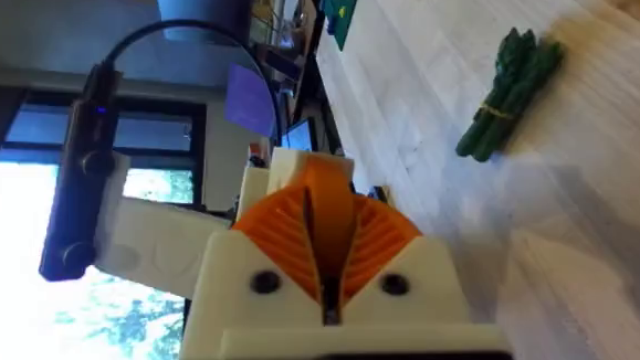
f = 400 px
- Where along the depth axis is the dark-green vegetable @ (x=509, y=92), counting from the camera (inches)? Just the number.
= 10.7
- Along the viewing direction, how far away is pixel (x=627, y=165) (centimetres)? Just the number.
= 20.9
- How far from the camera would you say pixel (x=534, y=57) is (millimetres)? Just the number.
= 255
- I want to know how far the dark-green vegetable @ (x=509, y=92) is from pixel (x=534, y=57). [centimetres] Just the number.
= 2.7
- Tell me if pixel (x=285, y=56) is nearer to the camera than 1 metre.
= No
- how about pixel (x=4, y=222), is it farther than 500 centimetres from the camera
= No
